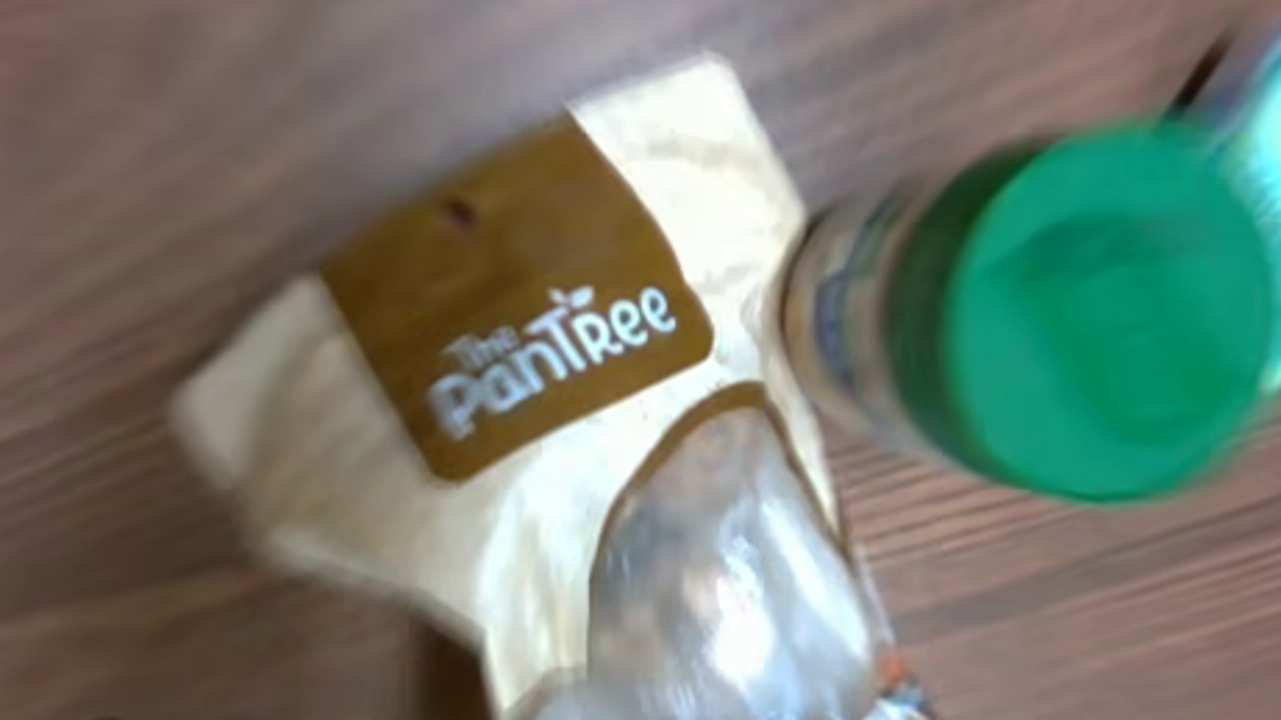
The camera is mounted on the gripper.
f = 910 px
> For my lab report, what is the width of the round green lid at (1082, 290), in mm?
66 millimetres
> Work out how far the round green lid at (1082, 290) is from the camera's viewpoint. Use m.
0.15 metres
